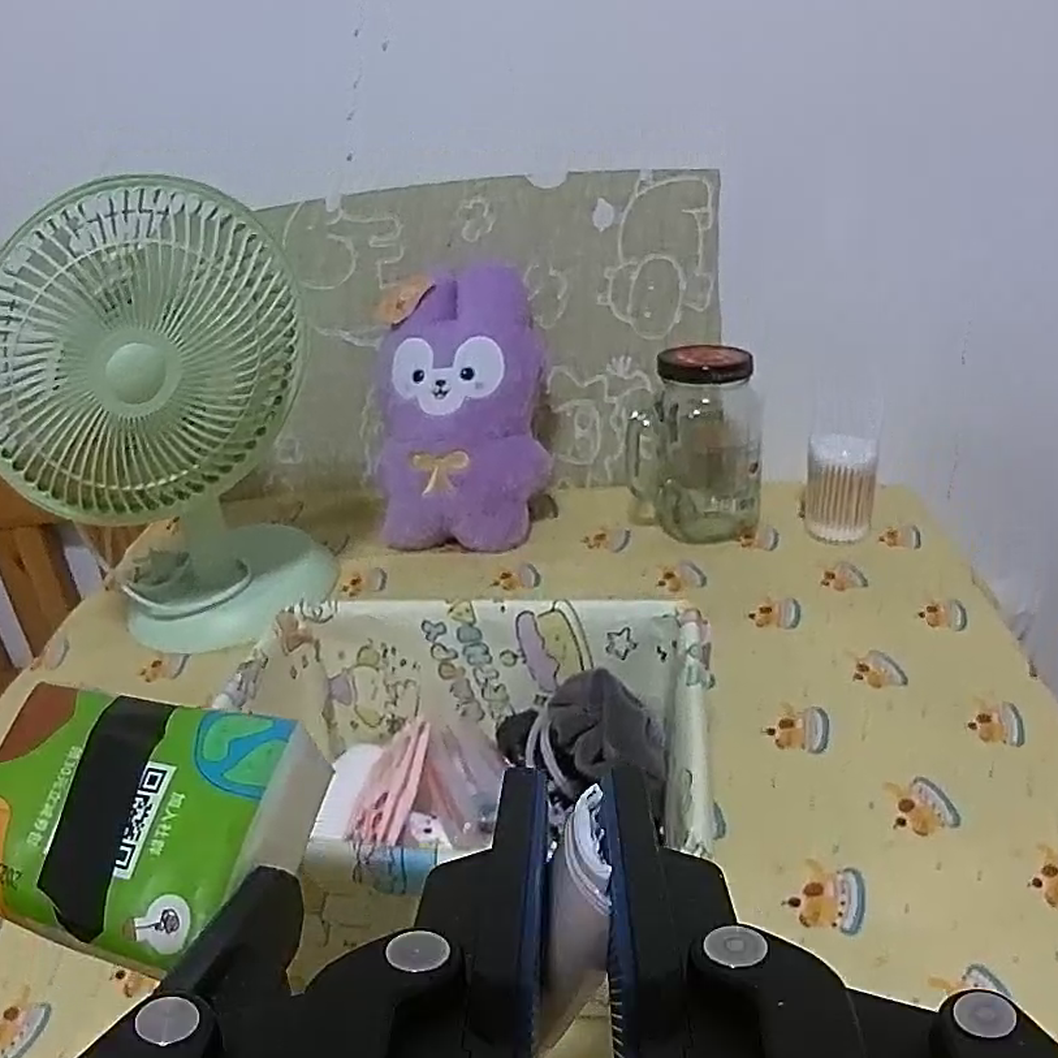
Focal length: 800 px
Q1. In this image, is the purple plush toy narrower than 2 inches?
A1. Nope.

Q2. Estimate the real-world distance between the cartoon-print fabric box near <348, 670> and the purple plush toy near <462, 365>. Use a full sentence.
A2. As the crow flies, the cartoon-print fabric box near <348, 670> to the purple plush toy near <462, 365> is 12 inches.

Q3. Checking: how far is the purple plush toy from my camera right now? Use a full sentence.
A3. The purple plush toy appears at a camera distance of 23 inches.

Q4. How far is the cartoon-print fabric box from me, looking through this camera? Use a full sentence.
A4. The estimated depth of the cartoon-print fabric box from the camera is 15 inches.

